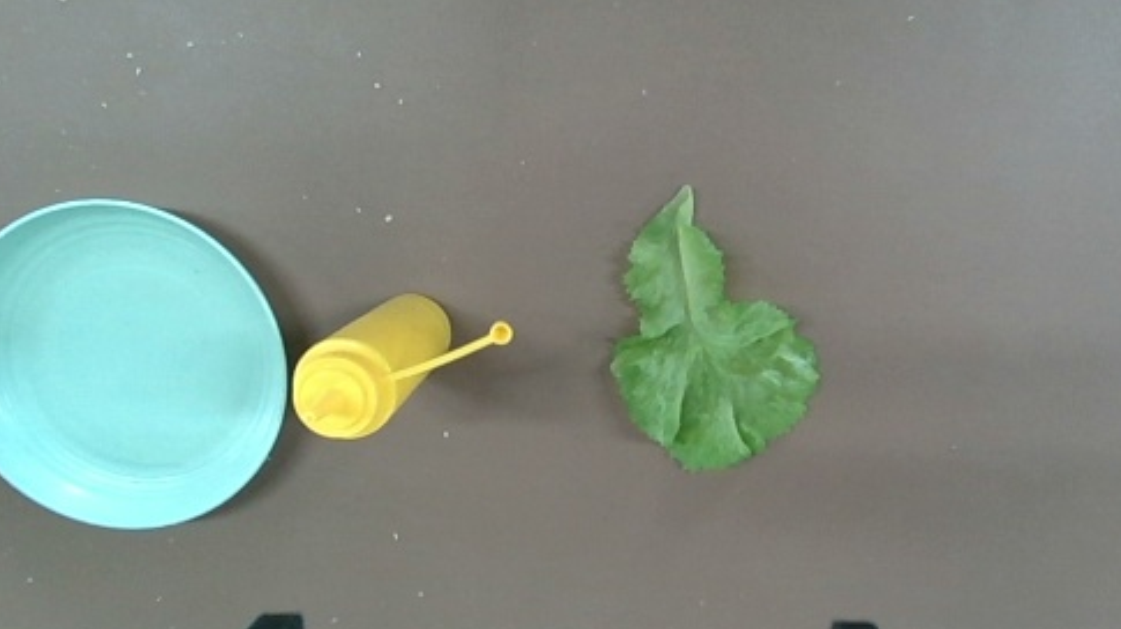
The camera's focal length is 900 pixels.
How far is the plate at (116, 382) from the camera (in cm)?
54.4
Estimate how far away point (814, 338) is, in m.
0.55
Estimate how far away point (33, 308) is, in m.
0.53
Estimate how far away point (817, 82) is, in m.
0.52
